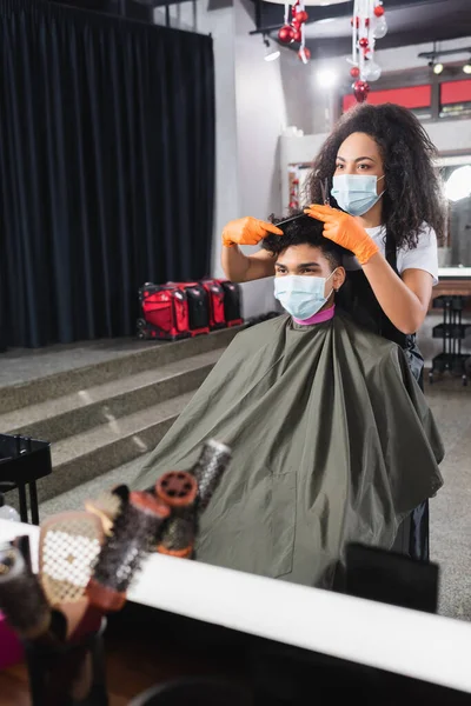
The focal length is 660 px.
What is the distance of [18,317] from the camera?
4648 millimetres

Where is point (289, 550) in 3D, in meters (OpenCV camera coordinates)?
(0.10, 0.35, 1.19)

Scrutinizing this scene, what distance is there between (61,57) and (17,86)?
0.47 meters

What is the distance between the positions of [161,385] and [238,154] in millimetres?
2451

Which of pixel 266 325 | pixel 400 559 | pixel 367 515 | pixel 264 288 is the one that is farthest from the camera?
pixel 264 288

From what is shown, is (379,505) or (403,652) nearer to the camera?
(403,652)

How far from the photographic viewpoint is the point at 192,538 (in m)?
0.72

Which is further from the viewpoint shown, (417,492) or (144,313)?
(144,313)

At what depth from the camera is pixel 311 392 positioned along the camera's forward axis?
1438 millimetres

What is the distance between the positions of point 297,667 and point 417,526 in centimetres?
102

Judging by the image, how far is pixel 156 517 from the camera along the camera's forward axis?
60 centimetres

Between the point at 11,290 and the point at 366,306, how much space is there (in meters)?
3.54

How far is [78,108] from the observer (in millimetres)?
4773

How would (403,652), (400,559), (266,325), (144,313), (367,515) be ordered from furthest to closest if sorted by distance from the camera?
(144,313) > (266,325) > (367,515) > (400,559) > (403,652)

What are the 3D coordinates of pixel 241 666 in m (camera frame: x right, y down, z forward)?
(0.01, 0.38, 0.80)

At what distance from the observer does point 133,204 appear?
5.27 m

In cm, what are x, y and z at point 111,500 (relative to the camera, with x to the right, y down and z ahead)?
(-12, 14, 64)

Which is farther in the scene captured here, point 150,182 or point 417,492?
point 150,182

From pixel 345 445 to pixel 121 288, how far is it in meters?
4.17

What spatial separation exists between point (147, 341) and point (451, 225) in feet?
9.76

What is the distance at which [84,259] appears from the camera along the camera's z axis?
4.95m

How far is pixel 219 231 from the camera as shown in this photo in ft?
19.6

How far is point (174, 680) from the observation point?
0.76 metres
